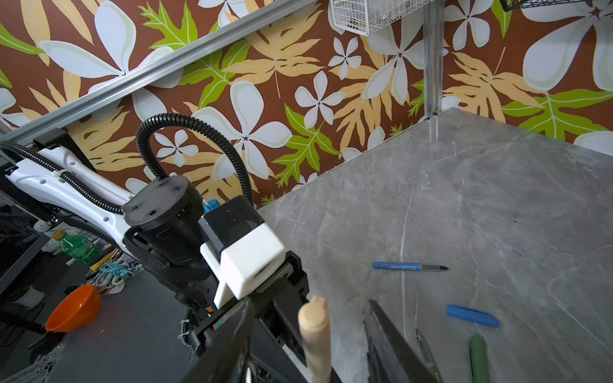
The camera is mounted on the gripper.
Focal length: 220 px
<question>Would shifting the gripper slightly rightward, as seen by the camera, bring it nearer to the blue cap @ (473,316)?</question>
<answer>yes</answer>
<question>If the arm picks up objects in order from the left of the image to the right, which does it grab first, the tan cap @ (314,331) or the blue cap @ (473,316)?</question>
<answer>the tan cap</answer>
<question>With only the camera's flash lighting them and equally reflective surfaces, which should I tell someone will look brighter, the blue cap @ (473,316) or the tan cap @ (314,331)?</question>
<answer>the tan cap</answer>
